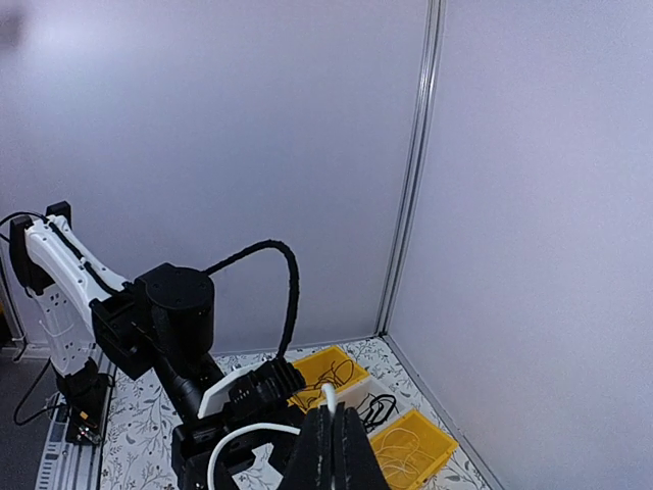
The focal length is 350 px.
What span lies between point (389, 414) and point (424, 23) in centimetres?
86.8

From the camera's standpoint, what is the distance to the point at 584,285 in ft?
1.359

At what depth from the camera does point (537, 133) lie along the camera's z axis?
48.3 centimetres

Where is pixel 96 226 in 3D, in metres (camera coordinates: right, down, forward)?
(-0.502, -0.036, 0.639)

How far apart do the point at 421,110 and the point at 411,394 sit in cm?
66.6

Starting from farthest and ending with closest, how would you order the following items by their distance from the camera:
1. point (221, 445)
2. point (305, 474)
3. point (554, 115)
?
point (554, 115) > point (221, 445) > point (305, 474)

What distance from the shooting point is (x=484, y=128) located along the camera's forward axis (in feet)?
1.971

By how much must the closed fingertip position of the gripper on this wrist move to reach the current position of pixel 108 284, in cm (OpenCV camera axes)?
(-23.8, -0.7, 22.9)

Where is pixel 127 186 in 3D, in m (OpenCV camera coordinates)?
(-0.416, -0.117, 0.632)

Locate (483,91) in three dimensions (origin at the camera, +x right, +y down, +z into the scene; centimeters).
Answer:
(30.2, -29.5, 58.9)

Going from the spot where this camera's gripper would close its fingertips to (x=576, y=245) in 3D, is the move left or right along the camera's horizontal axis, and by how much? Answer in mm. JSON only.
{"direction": "right", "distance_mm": 369}

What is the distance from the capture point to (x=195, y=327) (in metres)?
0.247

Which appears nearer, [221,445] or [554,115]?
[221,445]

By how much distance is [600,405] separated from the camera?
1.188ft

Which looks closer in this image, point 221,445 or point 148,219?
point 221,445

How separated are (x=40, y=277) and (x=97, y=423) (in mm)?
349

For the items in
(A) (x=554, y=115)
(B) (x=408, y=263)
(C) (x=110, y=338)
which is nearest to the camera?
(C) (x=110, y=338)

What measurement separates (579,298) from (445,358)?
1.239ft

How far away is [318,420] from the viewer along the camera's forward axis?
0.082m

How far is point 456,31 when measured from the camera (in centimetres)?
63.2

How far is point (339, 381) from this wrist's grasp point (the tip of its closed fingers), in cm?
70.8

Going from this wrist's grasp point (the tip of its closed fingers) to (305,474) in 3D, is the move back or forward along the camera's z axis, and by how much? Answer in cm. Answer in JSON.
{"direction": "back", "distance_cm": 3.3}

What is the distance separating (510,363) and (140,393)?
0.761m

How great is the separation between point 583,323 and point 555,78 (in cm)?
38.1

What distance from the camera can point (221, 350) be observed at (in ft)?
2.850

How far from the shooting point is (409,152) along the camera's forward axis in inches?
31.80

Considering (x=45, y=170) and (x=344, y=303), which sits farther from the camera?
(x=344, y=303)
